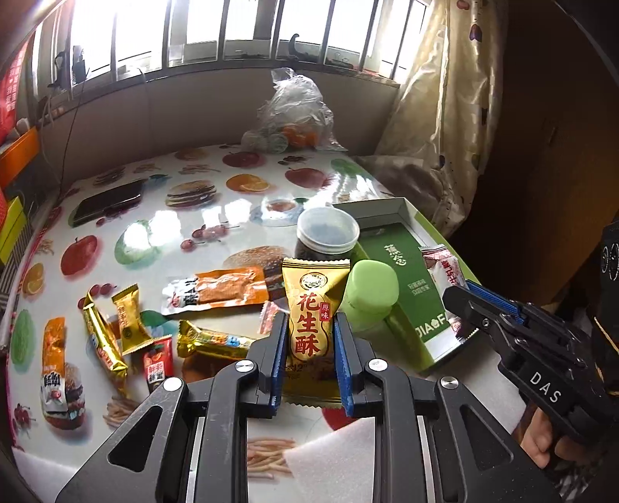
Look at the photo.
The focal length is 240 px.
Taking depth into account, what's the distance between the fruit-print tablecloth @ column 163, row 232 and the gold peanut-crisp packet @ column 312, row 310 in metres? 0.287 m.
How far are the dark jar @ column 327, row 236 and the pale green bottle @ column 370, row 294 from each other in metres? 0.079 m.
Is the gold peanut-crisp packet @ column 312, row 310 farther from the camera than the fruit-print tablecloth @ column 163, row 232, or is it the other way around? The fruit-print tablecloth.
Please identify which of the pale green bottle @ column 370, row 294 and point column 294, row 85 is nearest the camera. The pale green bottle @ column 370, row 294.
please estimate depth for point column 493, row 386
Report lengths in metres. 0.196 m.
